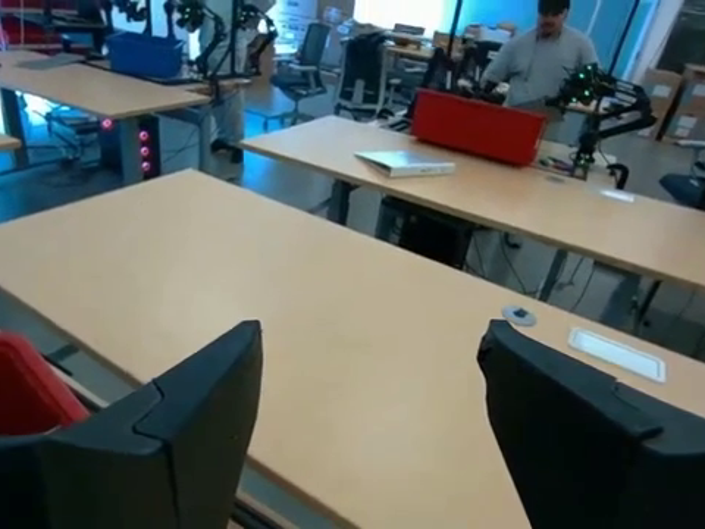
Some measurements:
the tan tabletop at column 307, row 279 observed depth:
42.9 inches
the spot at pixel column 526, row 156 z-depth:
81.0 inches
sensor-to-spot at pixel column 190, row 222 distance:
49.6 inches
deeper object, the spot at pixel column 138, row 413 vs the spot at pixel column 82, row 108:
the spot at pixel column 82, row 108
